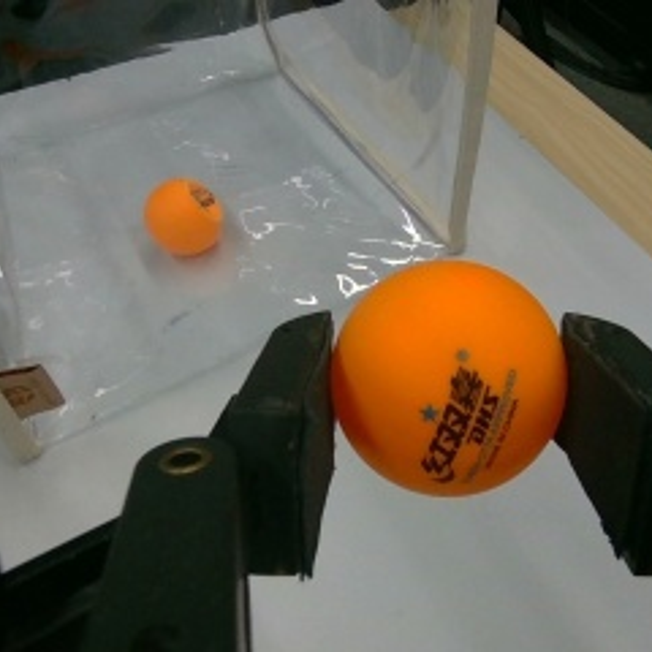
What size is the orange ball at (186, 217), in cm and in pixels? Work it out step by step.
Real span: about 3.8 cm
Edge pixels: (145, 217), (221, 217)
Apparent span = 221 - 145 = 76 px
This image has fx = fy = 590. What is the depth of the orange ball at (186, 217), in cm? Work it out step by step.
Distance = focal length * real span / apparent span = 590 * 3.8 / 76 = 29.5 cm
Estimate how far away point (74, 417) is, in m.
0.277
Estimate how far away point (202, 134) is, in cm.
38.5
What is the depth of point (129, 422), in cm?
27.8
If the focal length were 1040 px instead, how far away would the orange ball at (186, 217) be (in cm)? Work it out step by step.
Distance = focal length * real span / apparent span = 1040 * 3.8 / 76 = 52.0 cm
